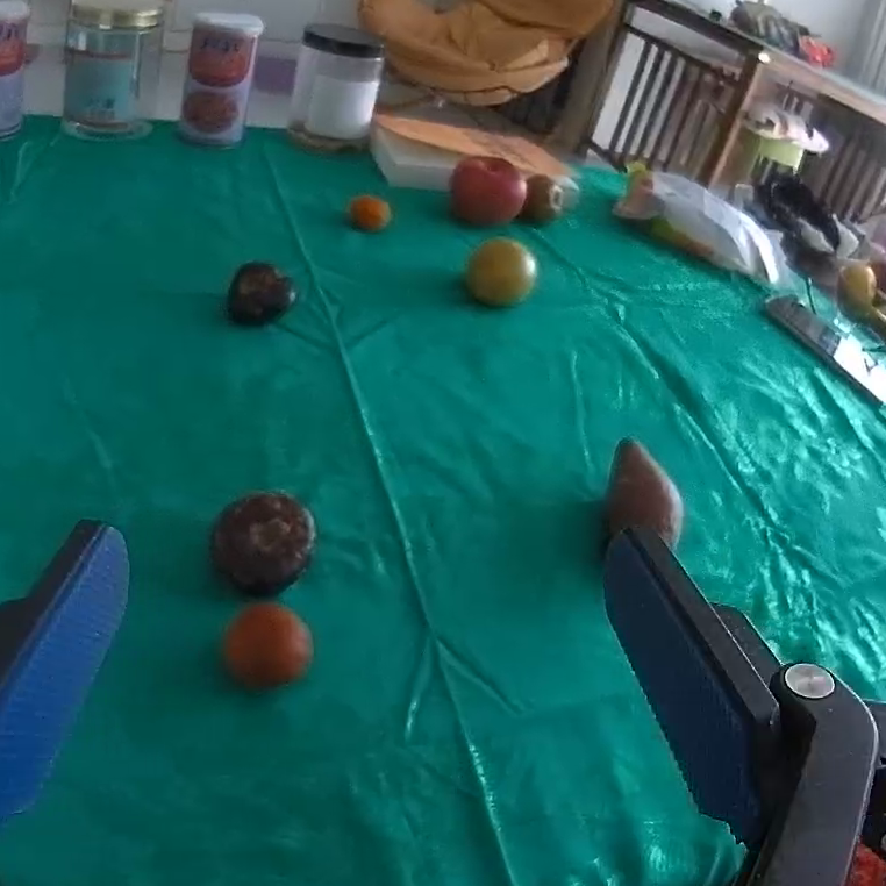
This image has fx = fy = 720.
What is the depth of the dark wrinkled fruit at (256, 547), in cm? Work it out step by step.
True size ≈ 4.3 cm
Opposite edges: (225, 579), (300, 504)
Size in pixels = √((300 - 225)² + (579 - 504)²) = 106 px
Distance from the camera = focal length · true size / size in pixels = 720 · 4.3 / 106 = 29.2 cm
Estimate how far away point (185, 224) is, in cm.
50.9
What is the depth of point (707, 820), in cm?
21.6
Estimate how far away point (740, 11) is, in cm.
217.8
